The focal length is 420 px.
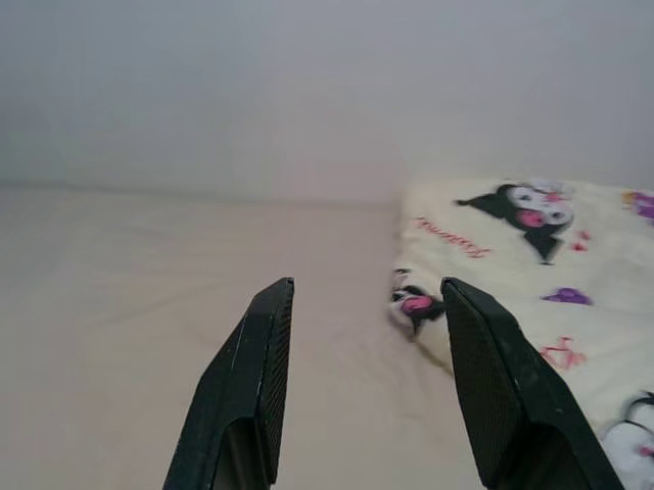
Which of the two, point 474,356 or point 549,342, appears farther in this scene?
point 549,342

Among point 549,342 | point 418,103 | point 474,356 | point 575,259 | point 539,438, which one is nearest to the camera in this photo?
point 539,438

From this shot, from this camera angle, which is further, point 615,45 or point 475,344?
point 615,45

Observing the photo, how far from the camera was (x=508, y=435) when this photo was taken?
70 millimetres

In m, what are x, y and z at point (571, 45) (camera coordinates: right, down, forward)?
(0.480, -0.380, 0.800)

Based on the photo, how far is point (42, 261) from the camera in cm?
83.3

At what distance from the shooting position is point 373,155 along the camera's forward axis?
91.6 cm

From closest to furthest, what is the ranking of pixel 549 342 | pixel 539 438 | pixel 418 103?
pixel 539 438, pixel 549 342, pixel 418 103

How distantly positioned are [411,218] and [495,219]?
0.154 metres

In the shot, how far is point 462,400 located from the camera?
95mm

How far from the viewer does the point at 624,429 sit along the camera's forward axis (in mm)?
371

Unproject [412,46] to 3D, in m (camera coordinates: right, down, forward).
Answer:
(0.170, -0.385, 0.816)

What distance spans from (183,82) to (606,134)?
35.42 inches

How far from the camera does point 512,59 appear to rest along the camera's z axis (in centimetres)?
81.1

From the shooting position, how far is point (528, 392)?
6.9 centimetres

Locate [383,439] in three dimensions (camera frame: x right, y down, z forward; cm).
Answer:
(6.6, 23.3, 47.6)

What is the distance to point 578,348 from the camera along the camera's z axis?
0.448 m

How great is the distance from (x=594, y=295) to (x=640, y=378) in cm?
22.7

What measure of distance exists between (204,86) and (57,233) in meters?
0.466

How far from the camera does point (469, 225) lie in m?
0.761

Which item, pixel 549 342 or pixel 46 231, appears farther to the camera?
pixel 46 231

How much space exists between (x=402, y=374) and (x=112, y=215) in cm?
77.7

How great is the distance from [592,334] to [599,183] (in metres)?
0.543
